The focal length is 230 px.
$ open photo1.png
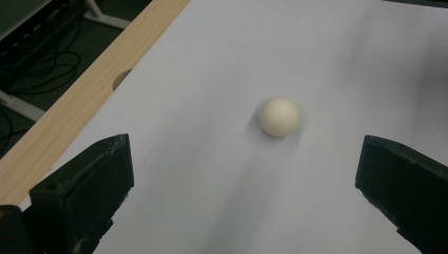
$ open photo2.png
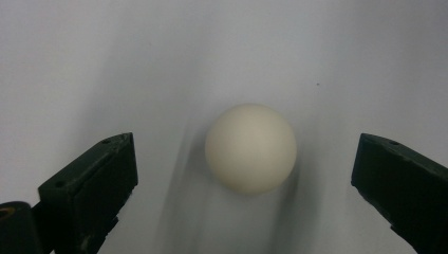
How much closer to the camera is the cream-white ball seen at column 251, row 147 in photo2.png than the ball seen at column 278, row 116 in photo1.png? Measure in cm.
13.1 cm
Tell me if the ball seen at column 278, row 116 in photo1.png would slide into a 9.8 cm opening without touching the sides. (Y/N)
Y
